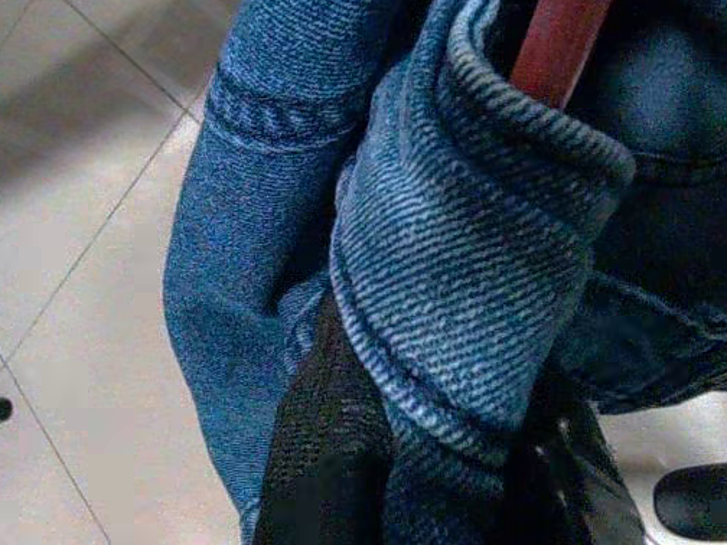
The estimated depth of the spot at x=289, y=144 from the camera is 8.9 centimeters.
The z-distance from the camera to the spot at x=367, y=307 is 6.2 centimeters.
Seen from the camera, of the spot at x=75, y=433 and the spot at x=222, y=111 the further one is the spot at x=75, y=433.
